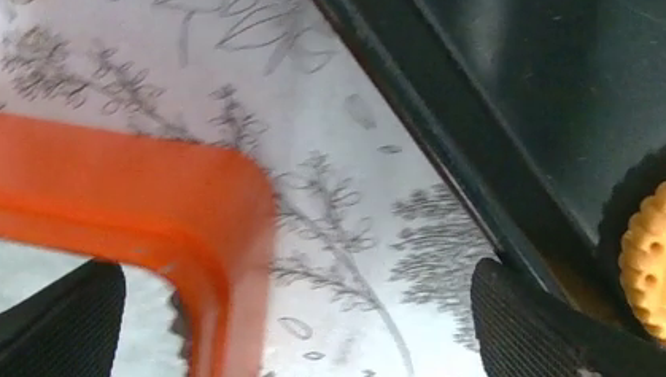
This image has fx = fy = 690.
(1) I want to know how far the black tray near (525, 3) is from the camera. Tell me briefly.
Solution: Looks like 14.6 centimeters.
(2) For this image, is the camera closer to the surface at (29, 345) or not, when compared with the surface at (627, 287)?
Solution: yep
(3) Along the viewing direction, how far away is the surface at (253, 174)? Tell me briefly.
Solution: The depth is 15.9 centimeters.
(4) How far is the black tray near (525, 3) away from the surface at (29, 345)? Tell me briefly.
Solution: ~11.5 centimeters
